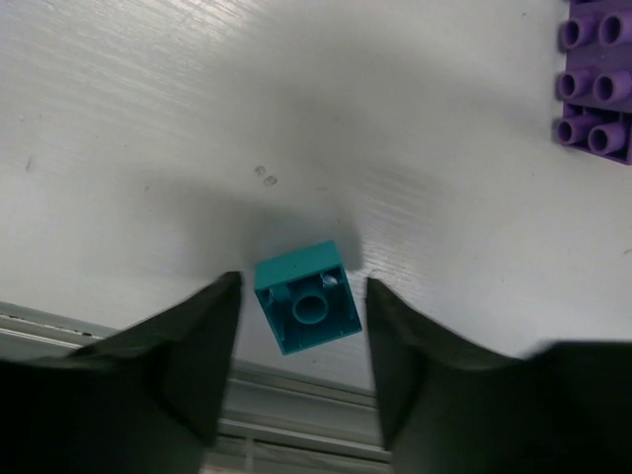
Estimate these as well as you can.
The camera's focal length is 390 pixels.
Query: The spot at pixel (x=523, y=137) is how far from the camera?
Options: 0.145 m | 0.068 m | 0.308 m
Result: 0.145 m
Query: distance from camera to the spot at pixel (x=363, y=378)?
Options: 0.188 m | 0.265 m | 0.095 m | 0.134 m
Result: 0.188 m
Query: The small teal brick at pixel (x=306, y=309) and the spot at pixel (x=229, y=321): which is further from the camera?
Options: the small teal brick at pixel (x=306, y=309) | the spot at pixel (x=229, y=321)
Result: the small teal brick at pixel (x=306, y=309)
